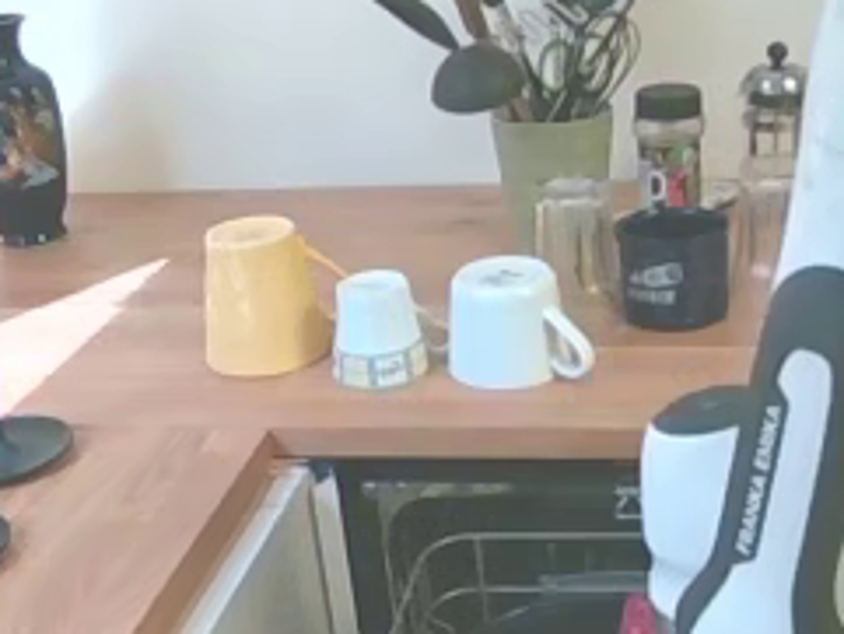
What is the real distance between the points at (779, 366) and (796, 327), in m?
0.021
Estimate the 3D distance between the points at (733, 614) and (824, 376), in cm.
13.9
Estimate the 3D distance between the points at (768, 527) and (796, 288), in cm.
11.9
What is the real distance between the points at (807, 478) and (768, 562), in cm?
5.1
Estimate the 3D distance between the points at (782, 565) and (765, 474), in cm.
4.7
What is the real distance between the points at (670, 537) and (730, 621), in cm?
10.8
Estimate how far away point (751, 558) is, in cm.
68.9
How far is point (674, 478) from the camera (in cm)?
79.1
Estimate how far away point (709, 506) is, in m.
0.789
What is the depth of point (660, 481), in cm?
79.8
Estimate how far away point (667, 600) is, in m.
0.835
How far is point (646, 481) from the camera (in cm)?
80.9
